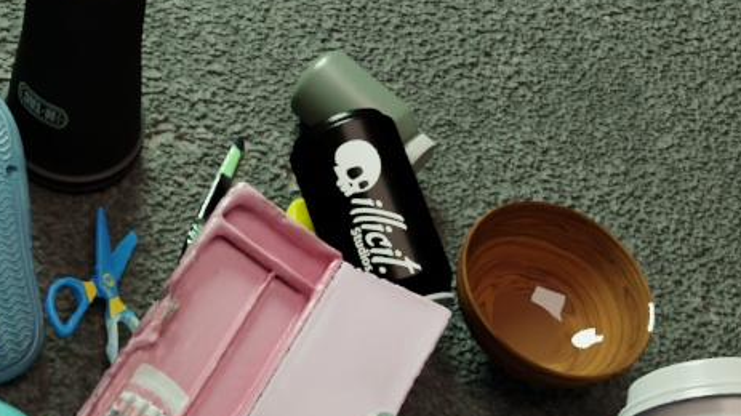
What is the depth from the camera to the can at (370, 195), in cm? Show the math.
Edges: (366, 108), (442, 304)
Actual span across the view ≈ 14.8 cm
Apparent span = √((442 − 366)² + (304 − 108)²) = 210 px
Focal length ≈ 1470 px
Depth = focal length × actual span ÷ apparent span = 1470 × 14.8 ÷ 210 = 103.6 cm
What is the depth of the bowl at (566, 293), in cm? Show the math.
Edges: (456, 293), (651, 293)
Actual span across the view ≈ 14.0 cm
Apparent span = 651 − 456 = 195 px
Depth = focal length × actual span ÷ apparent span = 1470 × 14.0 ÷ 195 = 105.5 cm
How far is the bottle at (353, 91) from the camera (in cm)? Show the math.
Edges: (303, 72), (420, 166)
Actual span across the view ≈ 11.3 cm
Apparent span = √((420 − 303)² + (166 − 72)²) = 150 px
Depth = focal length × actual span ÷ apparent span = 1470 × 11.3 ÷ 150 = 110.7 cm
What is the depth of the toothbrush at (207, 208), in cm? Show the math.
Edges: (242, 137), (179, 263)
Actual span across the view ≈ 10.1 cm
Apparent span = √((242 − 179)² + (263 − 137)²) = 141 px
Depth = focal length × actual span ÷ apparent span = 1470 × 10.1 ÷ 141 = 105.3 cm
